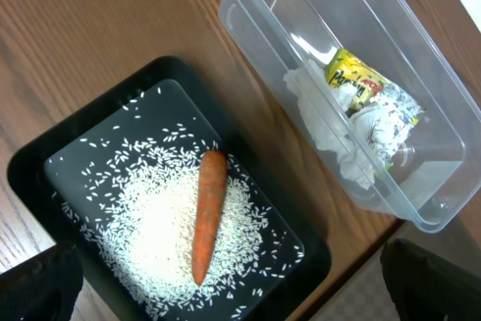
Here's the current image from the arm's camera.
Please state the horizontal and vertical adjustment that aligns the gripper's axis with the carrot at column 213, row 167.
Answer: left by 1.5 cm and down by 8.4 cm
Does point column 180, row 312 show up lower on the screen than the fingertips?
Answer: yes
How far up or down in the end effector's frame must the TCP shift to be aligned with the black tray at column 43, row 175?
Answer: down by 8.4 cm
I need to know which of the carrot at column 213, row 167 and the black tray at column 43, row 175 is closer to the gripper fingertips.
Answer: carrot
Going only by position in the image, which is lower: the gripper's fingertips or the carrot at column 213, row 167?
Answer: the gripper's fingertips
